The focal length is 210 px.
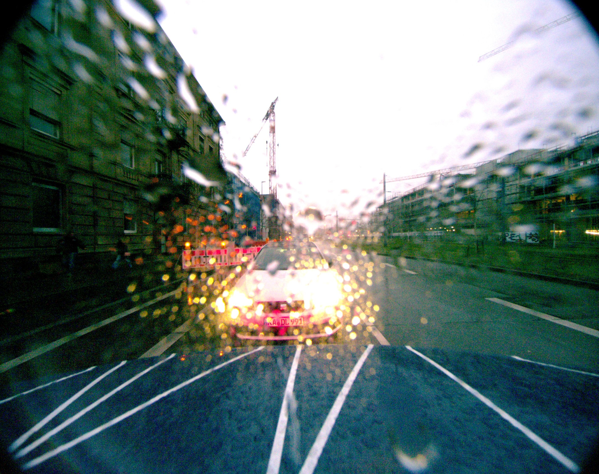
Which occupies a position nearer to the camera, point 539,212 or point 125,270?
point 125,270

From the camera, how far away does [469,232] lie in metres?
51.2

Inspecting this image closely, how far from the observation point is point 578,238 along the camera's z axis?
36874mm

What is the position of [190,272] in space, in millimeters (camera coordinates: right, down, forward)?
(-5378, 1597, 10279)

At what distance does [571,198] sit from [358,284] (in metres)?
60.7

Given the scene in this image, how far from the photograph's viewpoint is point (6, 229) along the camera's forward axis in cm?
672

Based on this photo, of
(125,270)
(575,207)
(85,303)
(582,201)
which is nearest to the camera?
(85,303)

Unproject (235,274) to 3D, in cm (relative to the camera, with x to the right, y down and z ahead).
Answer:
(-347, 186, 1117)

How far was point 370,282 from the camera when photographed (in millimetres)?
7407

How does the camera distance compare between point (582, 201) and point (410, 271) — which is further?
point (582, 201)

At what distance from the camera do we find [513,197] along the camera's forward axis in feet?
152

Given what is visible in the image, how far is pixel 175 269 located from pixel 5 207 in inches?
216

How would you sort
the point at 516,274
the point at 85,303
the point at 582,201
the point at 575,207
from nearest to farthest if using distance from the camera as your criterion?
1. the point at 85,303
2. the point at 516,274
3. the point at 575,207
4. the point at 582,201

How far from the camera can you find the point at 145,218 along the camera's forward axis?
12.6 m

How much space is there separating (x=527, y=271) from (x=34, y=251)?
18.3 meters

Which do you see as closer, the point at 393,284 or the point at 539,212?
the point at 393,284

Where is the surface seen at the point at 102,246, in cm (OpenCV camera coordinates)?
(-928, 34, 987)

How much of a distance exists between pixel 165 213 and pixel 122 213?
4066 millimetres

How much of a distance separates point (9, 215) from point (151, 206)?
6396mm

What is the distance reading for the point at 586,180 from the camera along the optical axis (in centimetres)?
3432

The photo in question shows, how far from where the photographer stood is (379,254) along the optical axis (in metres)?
15.4

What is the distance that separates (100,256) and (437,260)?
16948mm

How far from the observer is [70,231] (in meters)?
8.61
